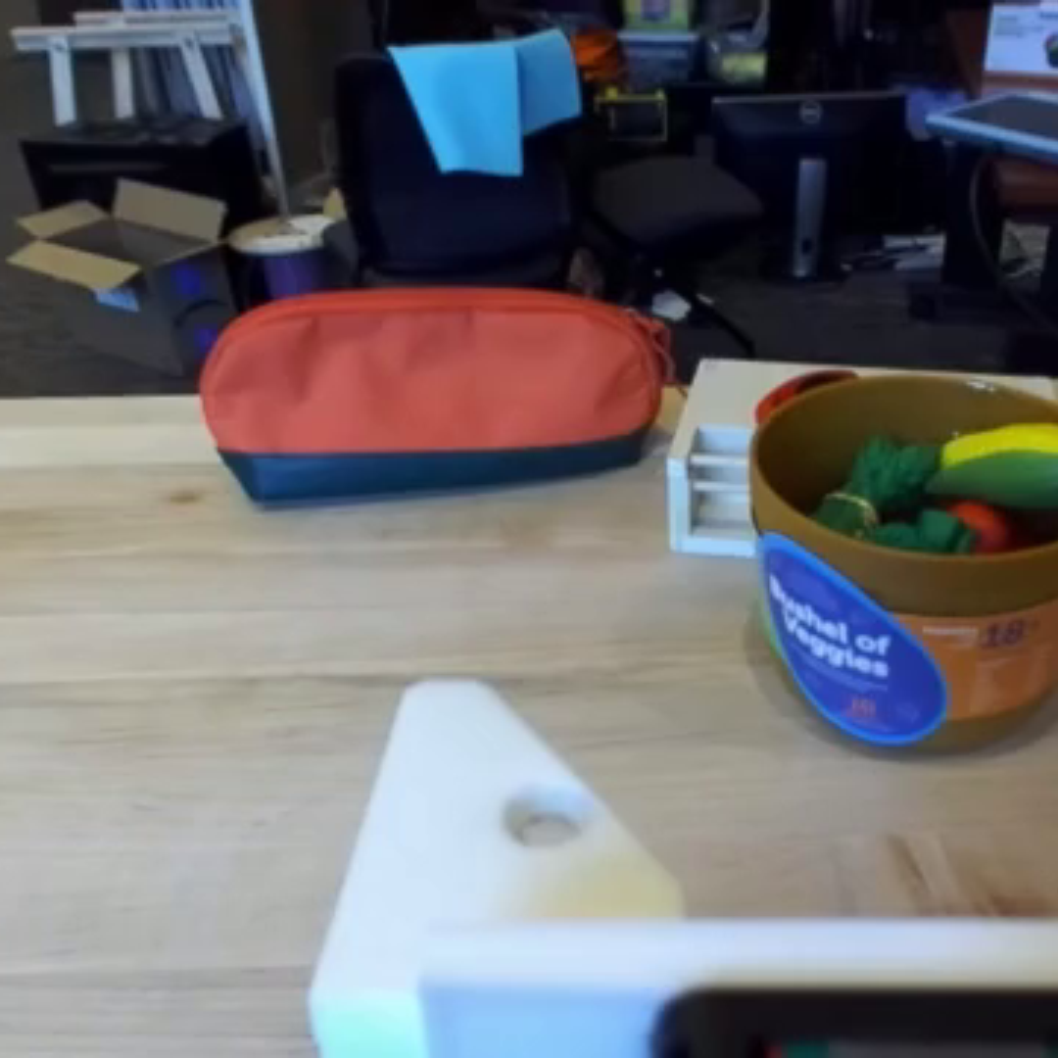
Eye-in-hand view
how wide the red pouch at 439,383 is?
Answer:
About 10.4 centimetres.
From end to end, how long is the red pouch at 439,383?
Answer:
My estimate is 24.2 centimetres.
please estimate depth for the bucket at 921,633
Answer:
Close to 35.8 centimetres.
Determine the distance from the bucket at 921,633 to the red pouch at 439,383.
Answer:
Close to 30.3 centimetres.
